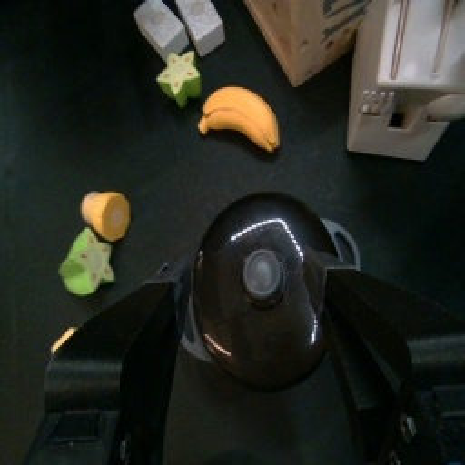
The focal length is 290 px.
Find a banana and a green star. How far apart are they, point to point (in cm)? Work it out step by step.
Banana: at (242, 118), depth ~ 29.3 cm
Green star: at (178, 77), depth ~ 31.7 cm
Difference in the image plane ~ 8.2 cm
Depth difference = 31.7 - 29.3 = 2.4 cm
Distance = sqrt(difference in the image plane**2 + depth difference**2) = sqrt(8.2**2 + 2.4**2) = 8.5 cm
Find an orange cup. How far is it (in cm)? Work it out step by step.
Position in the image: (106, 215)
Edge pixels: (82, 216), (129, 216)
Size in the image = 129 - 82 = 47 px
Actual size ~ 4.7 cm
Depth = focal length * actual size / size in the image = 290 * 4.7 / 47 = 29.0 cm
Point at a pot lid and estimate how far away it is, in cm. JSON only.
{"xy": [264, 284], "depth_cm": 18.8}
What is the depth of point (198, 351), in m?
0.23
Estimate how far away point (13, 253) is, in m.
0.32
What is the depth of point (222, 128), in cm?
31.0
